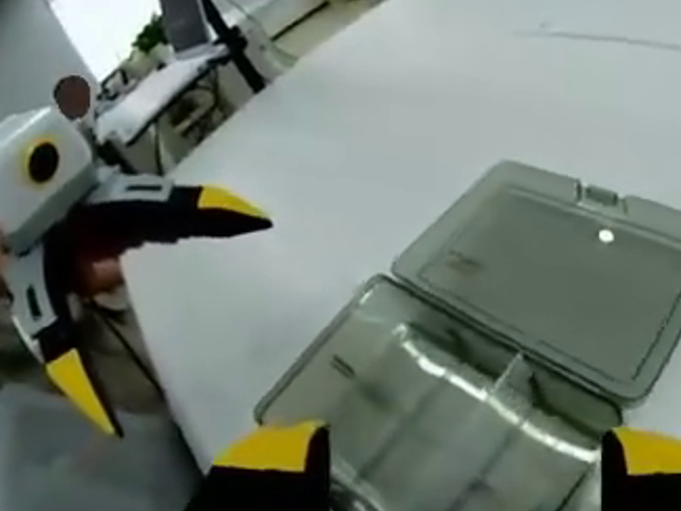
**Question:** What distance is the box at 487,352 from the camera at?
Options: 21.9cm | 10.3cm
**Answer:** 21.9cm

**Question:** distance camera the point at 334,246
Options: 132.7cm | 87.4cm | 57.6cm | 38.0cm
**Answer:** 38.0cm

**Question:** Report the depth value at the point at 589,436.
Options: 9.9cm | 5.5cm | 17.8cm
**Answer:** 17.8cm

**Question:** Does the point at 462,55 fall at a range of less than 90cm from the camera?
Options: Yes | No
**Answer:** Yes

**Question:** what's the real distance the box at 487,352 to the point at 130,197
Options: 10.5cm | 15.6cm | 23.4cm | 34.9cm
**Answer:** 23.4cm

